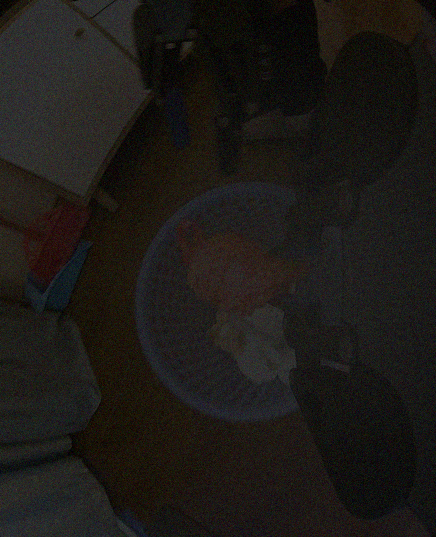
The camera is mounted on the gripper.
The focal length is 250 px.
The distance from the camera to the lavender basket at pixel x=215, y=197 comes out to 25.0 cm.
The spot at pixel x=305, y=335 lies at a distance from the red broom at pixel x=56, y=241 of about 79.0 cm.
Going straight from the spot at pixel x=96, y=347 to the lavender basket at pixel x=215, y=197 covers 55.6 cm.
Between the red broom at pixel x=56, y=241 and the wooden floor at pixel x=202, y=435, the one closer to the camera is the wooden floor.
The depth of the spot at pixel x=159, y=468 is 45.3 cm.
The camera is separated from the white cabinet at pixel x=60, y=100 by 35.6 cm.
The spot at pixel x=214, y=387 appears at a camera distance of 24.5 cm.
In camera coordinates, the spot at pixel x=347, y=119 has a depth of 5.4 cm.
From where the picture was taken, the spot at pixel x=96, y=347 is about 60.0 cm away.
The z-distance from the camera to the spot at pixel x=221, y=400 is 22.2 cm.
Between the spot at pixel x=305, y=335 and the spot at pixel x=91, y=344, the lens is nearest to the spot at pixel x=305, y=335.
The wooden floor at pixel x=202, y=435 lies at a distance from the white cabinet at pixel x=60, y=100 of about 76.6 cm.
